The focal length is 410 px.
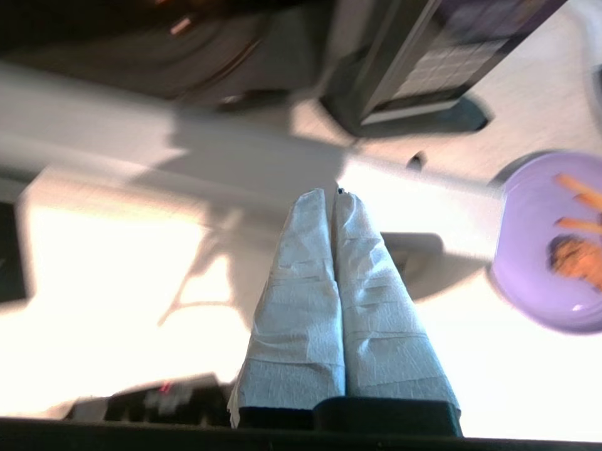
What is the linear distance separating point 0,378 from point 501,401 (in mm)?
523

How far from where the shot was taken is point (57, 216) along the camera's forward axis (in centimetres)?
41.7

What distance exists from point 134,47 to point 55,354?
322mm

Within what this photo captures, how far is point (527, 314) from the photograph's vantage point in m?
0.430

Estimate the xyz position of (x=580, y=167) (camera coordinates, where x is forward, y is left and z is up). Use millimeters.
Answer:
(451, -306, 64)

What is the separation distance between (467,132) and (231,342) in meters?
0.342

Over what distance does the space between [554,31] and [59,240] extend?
2.000ft

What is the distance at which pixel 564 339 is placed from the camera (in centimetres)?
44.7

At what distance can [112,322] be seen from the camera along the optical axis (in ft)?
1.348

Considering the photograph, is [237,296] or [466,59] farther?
[237,296]

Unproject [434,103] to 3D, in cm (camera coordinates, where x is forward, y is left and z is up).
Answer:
(41.2, -13.5, 12.4)

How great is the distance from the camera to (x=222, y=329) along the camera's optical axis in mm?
419

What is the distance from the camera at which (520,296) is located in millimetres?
438

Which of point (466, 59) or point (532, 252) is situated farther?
point (532, 252)

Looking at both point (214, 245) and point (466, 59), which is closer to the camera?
point (466, 59)

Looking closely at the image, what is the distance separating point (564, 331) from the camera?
42.7cm

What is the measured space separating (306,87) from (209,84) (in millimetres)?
99

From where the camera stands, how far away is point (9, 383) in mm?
397

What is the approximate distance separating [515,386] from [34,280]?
1.712ft

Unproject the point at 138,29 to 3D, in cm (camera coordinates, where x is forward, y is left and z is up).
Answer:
(39.6, 16.2, 19.5)

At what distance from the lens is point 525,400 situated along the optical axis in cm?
43.7
